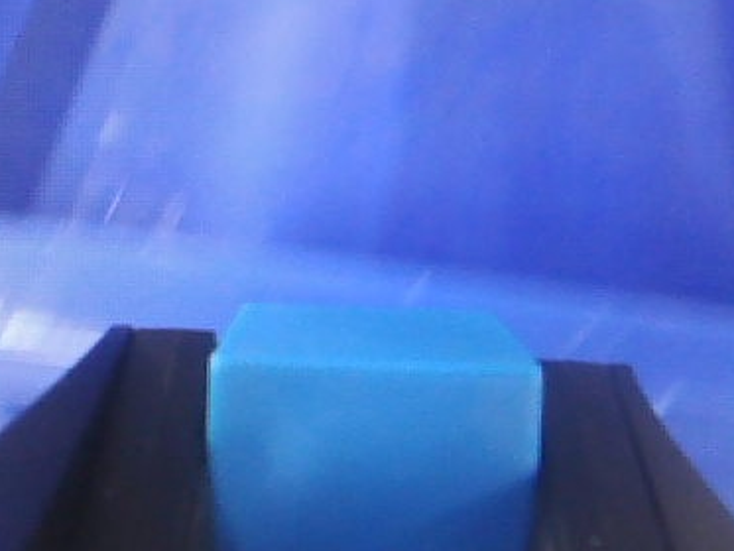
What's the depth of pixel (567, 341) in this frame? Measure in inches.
Roughly 6.6 inches from the viewpoint.

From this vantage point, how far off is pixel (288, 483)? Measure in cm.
I'd estimate 9.6 centimetres.

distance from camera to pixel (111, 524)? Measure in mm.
It's about 84 millimetres away.

